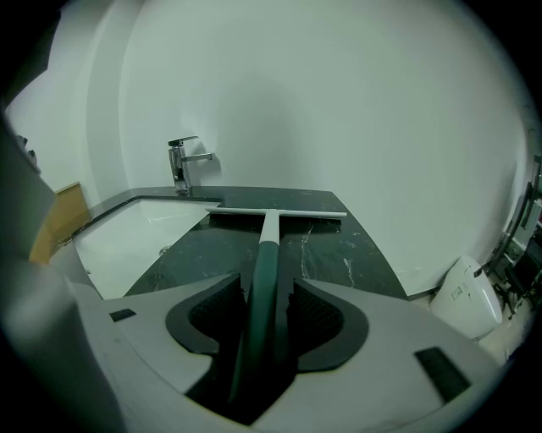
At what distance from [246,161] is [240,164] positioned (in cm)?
2.3

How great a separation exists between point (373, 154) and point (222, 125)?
0.473 meters

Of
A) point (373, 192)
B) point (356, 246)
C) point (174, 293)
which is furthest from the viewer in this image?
point (373, 192)

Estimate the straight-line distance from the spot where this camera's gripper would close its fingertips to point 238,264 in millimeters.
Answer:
36

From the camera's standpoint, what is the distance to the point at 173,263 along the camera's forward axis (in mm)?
123

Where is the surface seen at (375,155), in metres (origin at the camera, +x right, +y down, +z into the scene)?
(0.319, -0.179, 0.300)

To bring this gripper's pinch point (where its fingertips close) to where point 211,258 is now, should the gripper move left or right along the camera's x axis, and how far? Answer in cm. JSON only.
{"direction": "left", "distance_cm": 6.0}

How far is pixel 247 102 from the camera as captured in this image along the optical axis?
30.1 cm

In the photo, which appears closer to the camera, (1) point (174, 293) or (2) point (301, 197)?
(1) point (174, 293)

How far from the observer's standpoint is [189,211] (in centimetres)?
33.3

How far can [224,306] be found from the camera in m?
0.079

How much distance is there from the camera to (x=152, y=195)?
36.4cm

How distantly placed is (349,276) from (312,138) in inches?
13.77

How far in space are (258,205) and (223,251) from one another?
0.138 m

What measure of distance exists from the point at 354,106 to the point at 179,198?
575 millimetres

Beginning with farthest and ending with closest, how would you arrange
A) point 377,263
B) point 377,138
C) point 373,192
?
point 373,192
point 377,138
point 377,263

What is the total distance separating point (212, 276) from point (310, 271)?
99 millimetres

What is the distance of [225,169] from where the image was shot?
0.400 meters

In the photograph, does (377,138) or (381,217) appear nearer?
(377,138)

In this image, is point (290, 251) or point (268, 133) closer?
point (290, 251)

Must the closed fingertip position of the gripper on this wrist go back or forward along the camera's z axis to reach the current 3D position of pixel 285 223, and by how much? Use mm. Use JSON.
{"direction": "forward", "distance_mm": 95}

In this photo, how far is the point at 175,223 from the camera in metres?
0.361

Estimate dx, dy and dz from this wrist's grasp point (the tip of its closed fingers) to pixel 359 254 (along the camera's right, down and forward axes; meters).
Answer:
(0.119, -0.002, 0.030)

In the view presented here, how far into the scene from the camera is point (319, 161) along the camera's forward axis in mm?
342

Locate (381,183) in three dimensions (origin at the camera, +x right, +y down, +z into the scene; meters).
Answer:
(0.361, -0.102, 0.329)

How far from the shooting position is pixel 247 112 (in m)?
0.315

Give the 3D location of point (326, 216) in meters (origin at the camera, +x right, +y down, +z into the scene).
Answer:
(0.095, 0.004, 0.203)
